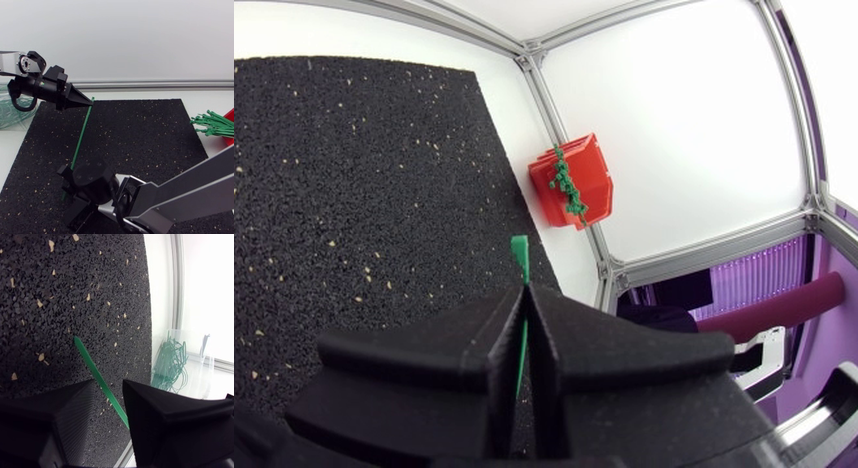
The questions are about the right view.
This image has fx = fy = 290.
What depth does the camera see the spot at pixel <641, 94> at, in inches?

27.6 inches

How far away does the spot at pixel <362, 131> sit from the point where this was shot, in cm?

20.4 centimetres

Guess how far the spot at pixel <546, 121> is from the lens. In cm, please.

76.4 centimetres

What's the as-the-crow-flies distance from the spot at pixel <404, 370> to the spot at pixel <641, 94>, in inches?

32.3 inches

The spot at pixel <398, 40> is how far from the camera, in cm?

27.8 centimetres

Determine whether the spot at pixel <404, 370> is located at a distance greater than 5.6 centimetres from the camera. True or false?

false

